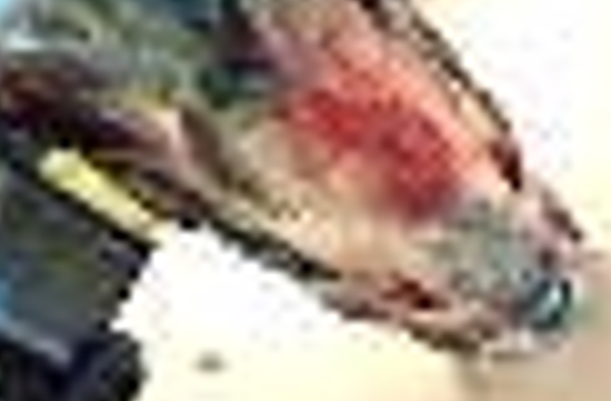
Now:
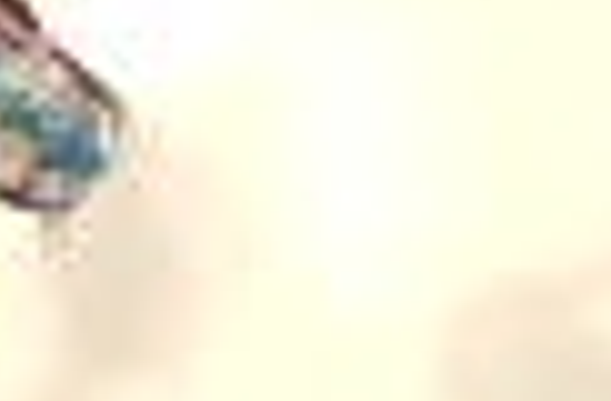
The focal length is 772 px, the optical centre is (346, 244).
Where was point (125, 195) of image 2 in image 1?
out of view
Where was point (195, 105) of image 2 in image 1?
out of view
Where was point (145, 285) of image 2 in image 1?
out of view
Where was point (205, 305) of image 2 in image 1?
out of view
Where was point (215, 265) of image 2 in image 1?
out of view
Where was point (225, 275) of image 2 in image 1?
out of view
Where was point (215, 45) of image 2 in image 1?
out of view
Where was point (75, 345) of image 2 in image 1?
out of view
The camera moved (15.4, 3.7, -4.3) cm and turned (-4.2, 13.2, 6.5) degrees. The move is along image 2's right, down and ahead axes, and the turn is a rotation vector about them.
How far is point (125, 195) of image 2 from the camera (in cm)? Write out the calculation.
Same point in image 1: out of view, so can't triangulate
Depth ≈ 35.8 cm
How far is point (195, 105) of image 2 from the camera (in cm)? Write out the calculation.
Same point in image 1: out of view, so can't triangulate
Depth ≈ 35.4 cm
